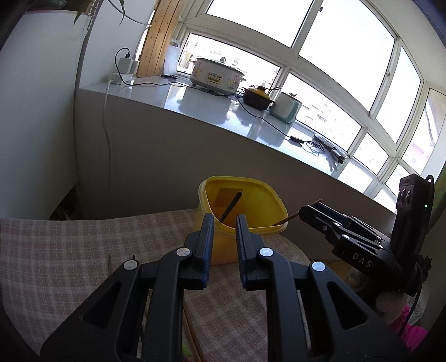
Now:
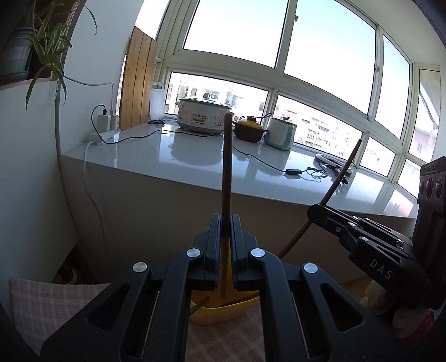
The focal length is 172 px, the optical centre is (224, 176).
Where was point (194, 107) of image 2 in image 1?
[211, 67]
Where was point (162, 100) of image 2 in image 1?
[176, 57]
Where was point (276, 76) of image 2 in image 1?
[290, 56]
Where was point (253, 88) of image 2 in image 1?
[267, 62]
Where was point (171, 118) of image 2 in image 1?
[182, 75]
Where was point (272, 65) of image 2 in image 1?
[289, 45]
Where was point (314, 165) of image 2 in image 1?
[313, 141]
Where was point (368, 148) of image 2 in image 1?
[363, 142]
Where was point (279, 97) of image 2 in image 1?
[290, 75]
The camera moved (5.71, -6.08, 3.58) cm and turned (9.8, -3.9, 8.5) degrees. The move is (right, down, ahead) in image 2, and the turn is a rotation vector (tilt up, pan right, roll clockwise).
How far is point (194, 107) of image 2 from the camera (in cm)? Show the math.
Same point in image 1: (211, 67)
Lens distortion: too large to triangulate
Estimated depth: about 71.6 cm
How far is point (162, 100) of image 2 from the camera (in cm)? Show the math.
Same point in image 1: (176, 57)
Lens distortion: too large to triangulate
Estimated depth: about 92.6 cm
